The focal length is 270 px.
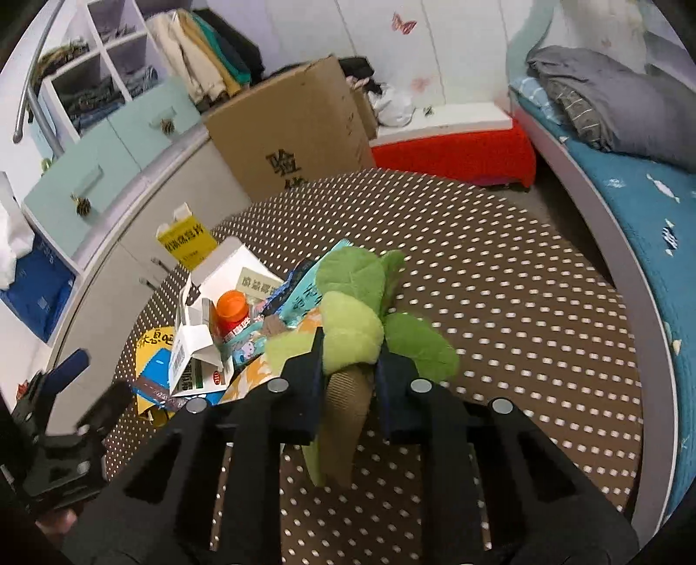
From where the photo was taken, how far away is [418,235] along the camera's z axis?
9.11 inches

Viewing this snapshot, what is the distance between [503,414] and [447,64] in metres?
1.50

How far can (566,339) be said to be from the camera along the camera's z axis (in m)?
0.13

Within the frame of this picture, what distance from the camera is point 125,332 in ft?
1.64

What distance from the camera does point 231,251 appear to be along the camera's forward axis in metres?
0.25

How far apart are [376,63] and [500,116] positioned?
26.29 inches

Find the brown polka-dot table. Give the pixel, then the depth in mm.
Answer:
[500, 283], 175 mm

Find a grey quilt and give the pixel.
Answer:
(609, 100)

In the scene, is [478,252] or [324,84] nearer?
[478,252]

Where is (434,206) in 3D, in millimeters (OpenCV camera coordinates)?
(82, -60, 248)

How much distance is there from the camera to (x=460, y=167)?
1.11 m

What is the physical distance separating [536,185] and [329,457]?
153.0cm

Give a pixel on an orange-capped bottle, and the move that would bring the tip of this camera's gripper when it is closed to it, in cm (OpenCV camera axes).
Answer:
(233,311), offset (-10.6, 0.2, 9.4)

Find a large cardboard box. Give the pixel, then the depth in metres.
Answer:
[296,131], 0.751 metres

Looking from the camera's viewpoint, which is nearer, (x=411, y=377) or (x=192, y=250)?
(x=411, y=377)

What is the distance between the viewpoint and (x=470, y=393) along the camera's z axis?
13.7 centimetres

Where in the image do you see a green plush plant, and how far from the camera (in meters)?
(357,322), 0.110 meters

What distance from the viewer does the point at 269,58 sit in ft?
3.36

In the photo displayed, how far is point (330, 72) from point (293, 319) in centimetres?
86.4

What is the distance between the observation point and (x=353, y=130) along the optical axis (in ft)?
2.85

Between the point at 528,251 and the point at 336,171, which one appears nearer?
the point at 528,251

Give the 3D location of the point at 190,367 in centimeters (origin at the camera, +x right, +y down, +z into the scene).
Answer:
(-12.2, 7.7, 16.9)
